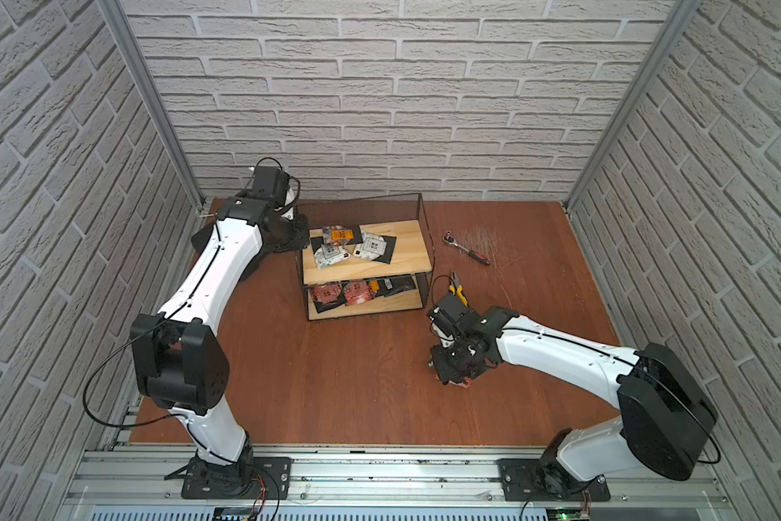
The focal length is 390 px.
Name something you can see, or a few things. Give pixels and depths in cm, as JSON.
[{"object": "black tea bag lower shelf", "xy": [388, 285], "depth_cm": 100.9}, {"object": "aluminium mounting rail", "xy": [324, 481], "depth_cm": 76.6}, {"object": "red tea bag lower shelf", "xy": [322, 293], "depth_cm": 99.4}, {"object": "red handled ratchet wrench", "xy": [449, 237], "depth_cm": 112.0}]
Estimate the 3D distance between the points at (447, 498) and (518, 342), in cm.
38.7
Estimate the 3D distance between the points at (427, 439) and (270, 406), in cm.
33.8
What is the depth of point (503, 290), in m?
1.034
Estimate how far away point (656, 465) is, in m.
0.472
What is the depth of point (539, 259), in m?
1.096
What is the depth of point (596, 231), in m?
1.153
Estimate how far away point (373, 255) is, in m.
0.887
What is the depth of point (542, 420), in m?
0.830
